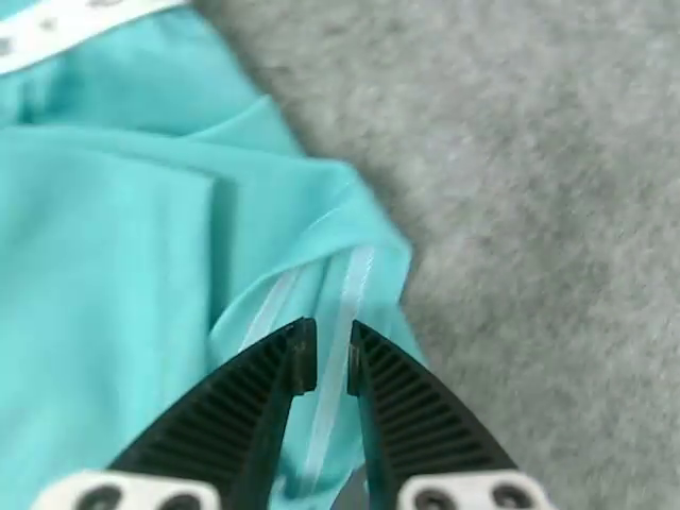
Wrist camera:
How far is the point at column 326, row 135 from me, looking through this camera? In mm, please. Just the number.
140
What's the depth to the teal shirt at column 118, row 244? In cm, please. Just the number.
13.0
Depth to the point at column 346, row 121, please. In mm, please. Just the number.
140
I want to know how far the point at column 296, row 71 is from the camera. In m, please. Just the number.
0.135
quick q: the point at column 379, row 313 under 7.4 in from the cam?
Yes
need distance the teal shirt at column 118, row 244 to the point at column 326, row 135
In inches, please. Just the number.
2.6
